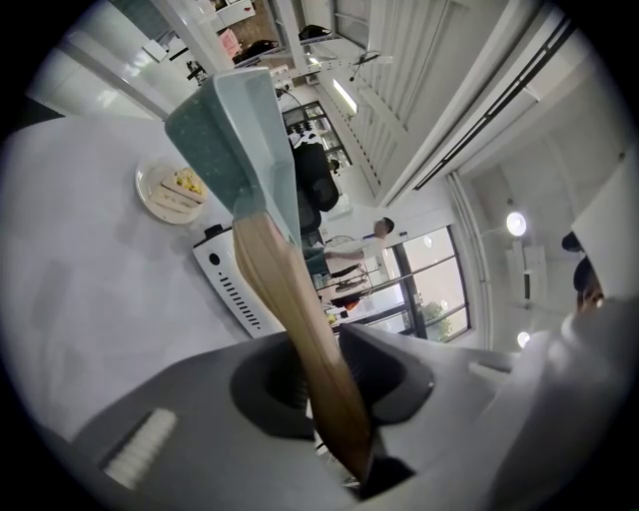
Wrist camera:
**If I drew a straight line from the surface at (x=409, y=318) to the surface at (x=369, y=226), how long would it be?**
2.82 meters

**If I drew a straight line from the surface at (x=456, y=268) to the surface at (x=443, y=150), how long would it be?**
3.78 meters

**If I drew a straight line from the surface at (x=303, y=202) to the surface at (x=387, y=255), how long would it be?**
3.51 meters

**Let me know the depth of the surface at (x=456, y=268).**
3.57 meters

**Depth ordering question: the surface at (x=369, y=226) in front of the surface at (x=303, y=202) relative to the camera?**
no

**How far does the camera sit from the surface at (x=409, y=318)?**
3.68 meters

